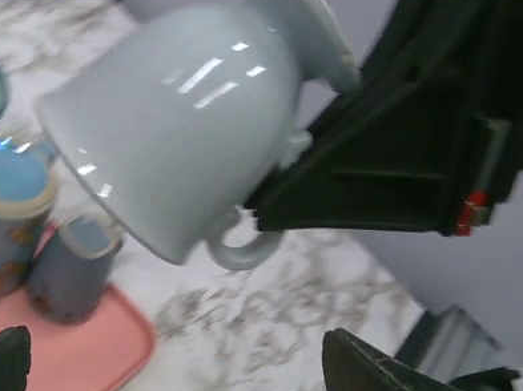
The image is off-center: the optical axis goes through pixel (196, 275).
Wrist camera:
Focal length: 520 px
[request] Find x, y, z, in metres, such that the mug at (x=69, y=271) is at the fingertip point plus (x, y, z) along the camera axes x forward, y left, z up.
[reply] (0.269, 0.095, 0.021)
